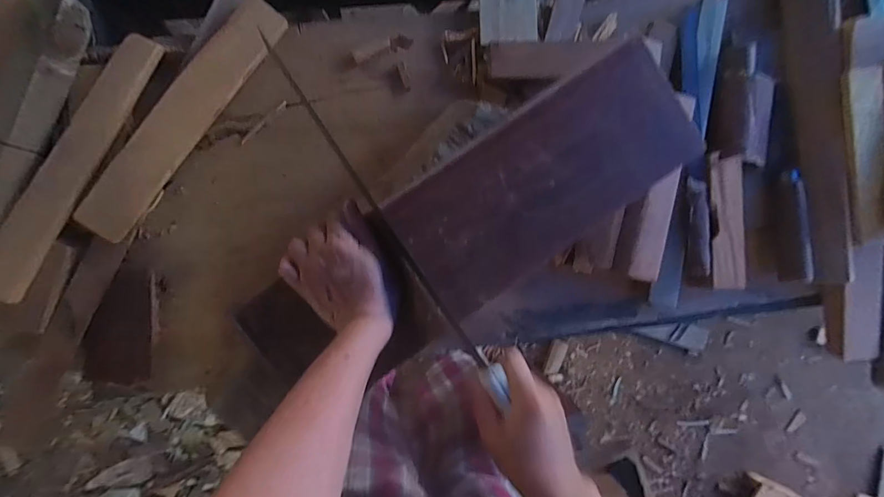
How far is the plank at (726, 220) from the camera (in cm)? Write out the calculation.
Opposite edges: (726, 157), (730, 289)
Actual span ~ 15.6 cm
Span in pixels = sqrt((730 - 726)**2 + (289 - 157)**2) = 132 px
Focal length ~ 410 px
Distance = focal length * actual span / span in pixels = 410 * 15.6 / 132 = 48.5 cm
